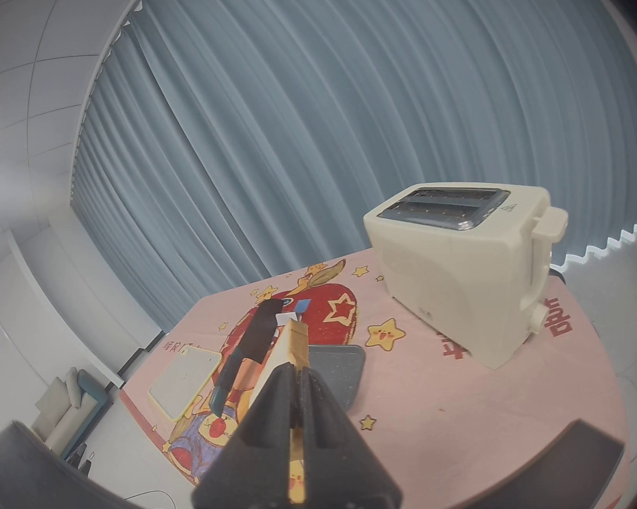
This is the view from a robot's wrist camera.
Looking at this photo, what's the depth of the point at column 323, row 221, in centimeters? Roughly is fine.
Estimated at 110 centimeters.

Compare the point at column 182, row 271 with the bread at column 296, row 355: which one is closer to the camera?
Should be the bread at column 296, row 355.

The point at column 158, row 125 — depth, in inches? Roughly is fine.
The point at column 158, row 125 sits about 38 inches away.

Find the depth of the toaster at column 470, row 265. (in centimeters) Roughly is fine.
It's about 16 centimeters away.

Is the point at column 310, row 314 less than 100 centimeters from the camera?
yes

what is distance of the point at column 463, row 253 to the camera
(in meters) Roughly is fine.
Estimated at 0.16 meters.

